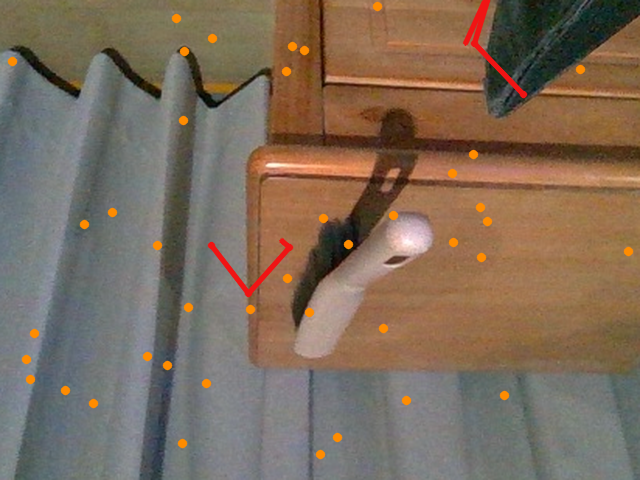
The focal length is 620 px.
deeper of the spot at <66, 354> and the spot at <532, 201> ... the spot at <66, 354>
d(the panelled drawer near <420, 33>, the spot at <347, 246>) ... 18.8 cm
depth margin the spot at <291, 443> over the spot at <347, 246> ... 23.1 cm
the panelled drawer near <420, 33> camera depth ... 51.7 cm
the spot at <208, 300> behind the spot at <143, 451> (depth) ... 16.9 cm
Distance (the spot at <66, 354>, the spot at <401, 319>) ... 41.3 cm
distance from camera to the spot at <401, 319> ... 64.7 cm
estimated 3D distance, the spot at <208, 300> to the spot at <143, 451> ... 23.0 cm
